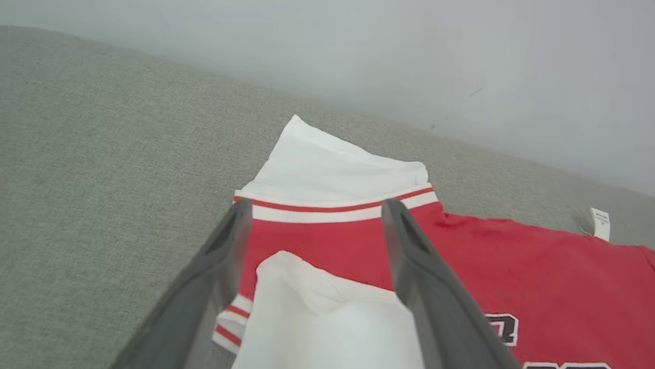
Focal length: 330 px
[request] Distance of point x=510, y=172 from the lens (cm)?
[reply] 37.1
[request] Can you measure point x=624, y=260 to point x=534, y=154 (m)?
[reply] 0.303
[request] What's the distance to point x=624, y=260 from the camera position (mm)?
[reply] 316
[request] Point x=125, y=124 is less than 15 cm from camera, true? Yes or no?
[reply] no
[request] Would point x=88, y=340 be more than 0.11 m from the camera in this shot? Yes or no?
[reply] yes
